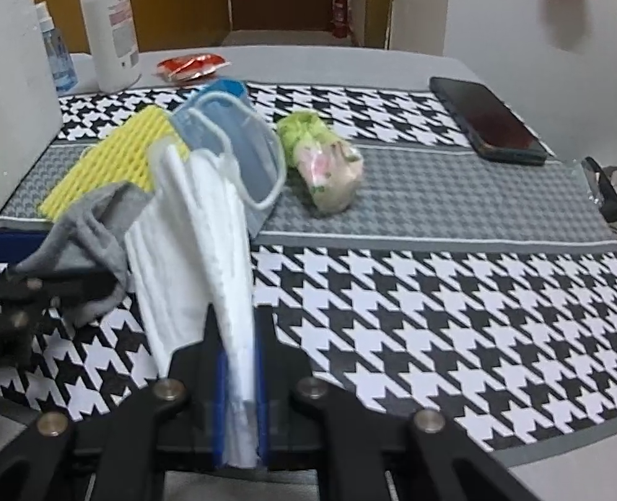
(1) What's the depth to the spot at (28, 370), in millimeters? Leave out the unit.
Solution: 139
(2) What's the depth to the black-and-white houndstooth table cover at (424, 291), in millimeters? Leave out the unit.
Solution: 194
(3) What's the depth to the spot at (251, 20), in millimeters? Leave out the unit.
Solution: 3310
